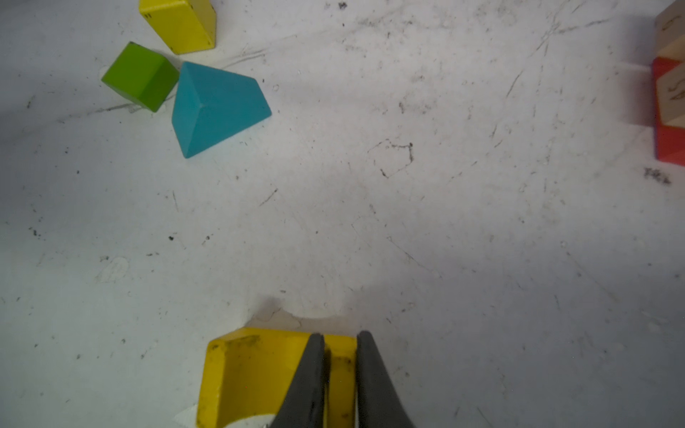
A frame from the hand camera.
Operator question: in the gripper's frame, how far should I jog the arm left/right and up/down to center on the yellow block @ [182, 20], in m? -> 0.092m to the left / 0.116m up.
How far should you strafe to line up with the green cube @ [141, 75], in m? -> 0.116m to the left.
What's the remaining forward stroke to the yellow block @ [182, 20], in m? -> 0.116m.
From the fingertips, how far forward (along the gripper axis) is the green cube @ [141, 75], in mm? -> 102mm.
